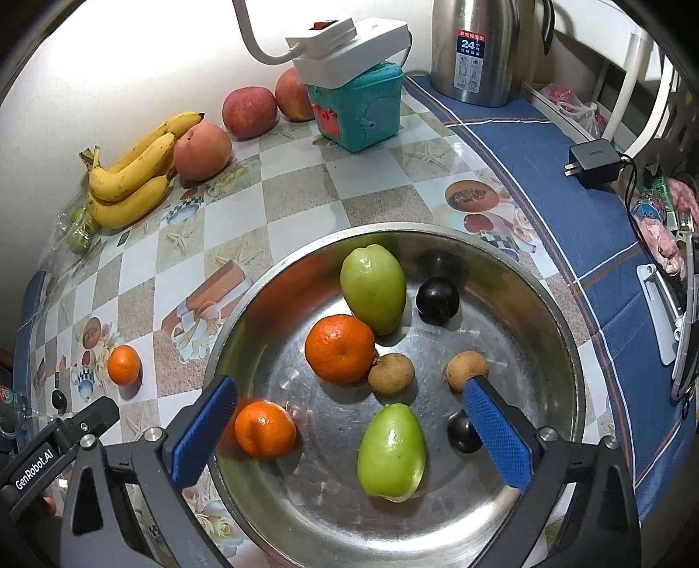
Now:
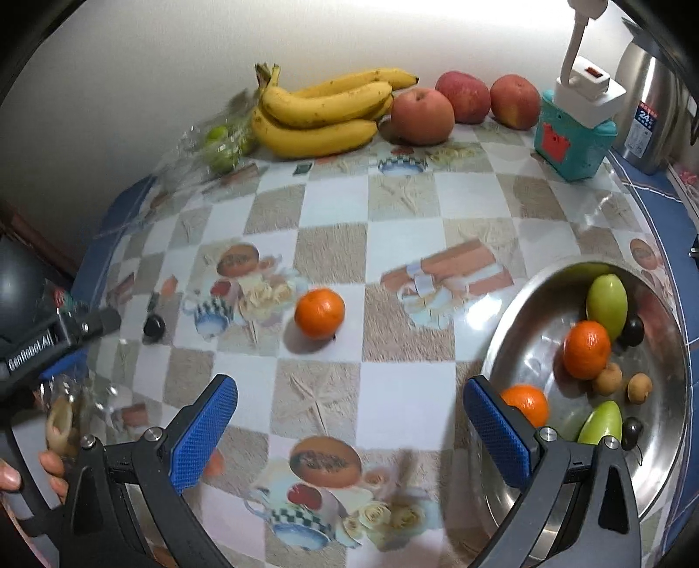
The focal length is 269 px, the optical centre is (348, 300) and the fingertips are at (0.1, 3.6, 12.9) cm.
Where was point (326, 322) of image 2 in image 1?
[121, 373]
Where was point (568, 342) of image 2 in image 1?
[305, 347]
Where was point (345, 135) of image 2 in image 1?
[143, 197]
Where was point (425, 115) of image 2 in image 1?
[192, 153]
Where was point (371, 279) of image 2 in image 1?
[156, 327]
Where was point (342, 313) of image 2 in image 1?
[137, 362]
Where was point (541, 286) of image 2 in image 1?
[263, 294]
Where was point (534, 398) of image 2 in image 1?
[268, 413]
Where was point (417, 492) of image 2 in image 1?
[220, 505]
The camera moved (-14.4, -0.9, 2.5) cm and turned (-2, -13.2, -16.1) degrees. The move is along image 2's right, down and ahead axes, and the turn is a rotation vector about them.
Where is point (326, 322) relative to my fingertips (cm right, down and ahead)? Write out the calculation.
In image 1: (121, 373)
Lens distortion: too large to triangulate
Depth by eye ≈ 17.7 cm
Right of the camera = (x − centre x) × depth / focal length = (326 − 348) × 17.7 / 269 = -1.4 cm
Down from the camera = (y − centre y) × depth / focal length = (322 − 300) × 17.7 / 269 = 1.4 cm
Offset = (right, down, depth) − fingertips = (-1.4, 1.4, 17.7) − (0.1, 3.6, 12.9) = (-1.5, -2.2, 4.8) cm
Between the fingers? no
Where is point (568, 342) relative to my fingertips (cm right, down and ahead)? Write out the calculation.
In image 1: (305, 347)
Lens distortion: too large to triangulate
Depth by eye ≈ 13.5 cm
Right of the camera ≈ 14.9 cm
Down from the camera ≈ 2.8 cm
Offset = (right, down, depth) − fingertips = (14.9, 2.8, 13.5) − (0.1, 3.6, 12.9) = (14.8, -0.8, 0.6) cm
Between the fingers? no
